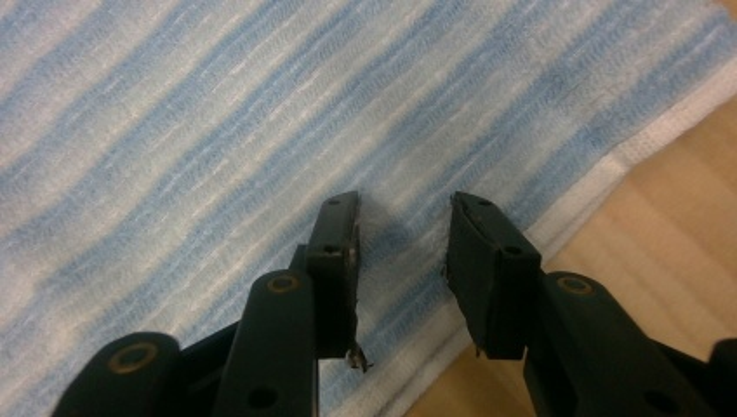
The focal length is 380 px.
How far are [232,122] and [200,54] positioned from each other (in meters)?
0.026

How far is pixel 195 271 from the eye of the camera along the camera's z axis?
0.333ft

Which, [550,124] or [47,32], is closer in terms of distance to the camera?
[550,124]

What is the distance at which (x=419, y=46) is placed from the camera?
0.122 meters

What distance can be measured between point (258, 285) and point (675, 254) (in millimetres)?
119

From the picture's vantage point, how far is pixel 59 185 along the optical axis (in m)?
0.124

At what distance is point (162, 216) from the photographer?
122mm

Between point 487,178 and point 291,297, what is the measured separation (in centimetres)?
5.9

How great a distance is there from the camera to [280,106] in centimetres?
12.3

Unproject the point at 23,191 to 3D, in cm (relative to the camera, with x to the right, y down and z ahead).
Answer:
(-11.3, -0.5, 12.3)

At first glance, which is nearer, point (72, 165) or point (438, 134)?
point (438, 134)

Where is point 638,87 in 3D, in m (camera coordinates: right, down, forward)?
(0.083, -0.037, 0.115)

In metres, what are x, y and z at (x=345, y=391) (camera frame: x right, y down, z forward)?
(-0.006, 0.046, 0.094)

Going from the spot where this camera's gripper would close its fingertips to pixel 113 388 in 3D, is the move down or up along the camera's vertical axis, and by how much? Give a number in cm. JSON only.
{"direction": "down", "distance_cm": 1.8}

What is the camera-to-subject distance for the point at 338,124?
11.2cm

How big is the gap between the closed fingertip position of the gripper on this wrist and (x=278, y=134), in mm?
50

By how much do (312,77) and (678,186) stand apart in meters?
0.118

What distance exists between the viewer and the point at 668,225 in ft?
0.367

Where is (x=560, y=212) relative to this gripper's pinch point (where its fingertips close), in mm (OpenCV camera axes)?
(49, -5, 1)

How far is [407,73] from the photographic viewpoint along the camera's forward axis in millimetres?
122

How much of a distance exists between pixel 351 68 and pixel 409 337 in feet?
0.277

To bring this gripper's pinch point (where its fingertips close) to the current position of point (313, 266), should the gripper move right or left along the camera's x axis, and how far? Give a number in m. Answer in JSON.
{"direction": "left", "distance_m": 0.019}

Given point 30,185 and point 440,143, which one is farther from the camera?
point 30,185

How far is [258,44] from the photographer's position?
0.409 feet
